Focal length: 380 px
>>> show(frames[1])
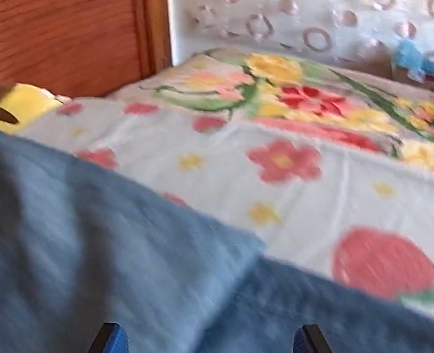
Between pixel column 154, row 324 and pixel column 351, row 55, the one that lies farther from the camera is pixel column 351, row 55.
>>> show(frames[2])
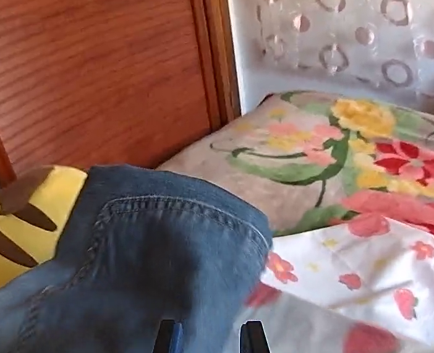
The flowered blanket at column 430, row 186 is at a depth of 29.4 inches.
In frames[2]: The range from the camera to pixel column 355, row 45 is 63.6 inches.
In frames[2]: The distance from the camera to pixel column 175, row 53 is 38.9 inches.
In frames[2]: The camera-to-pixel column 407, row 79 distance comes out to 60.7 inches.
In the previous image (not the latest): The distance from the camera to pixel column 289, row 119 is 39.3 inches.
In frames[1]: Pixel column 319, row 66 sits 52.9 inches from the camera.
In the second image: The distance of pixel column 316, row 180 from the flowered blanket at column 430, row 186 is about 10.2 inches.
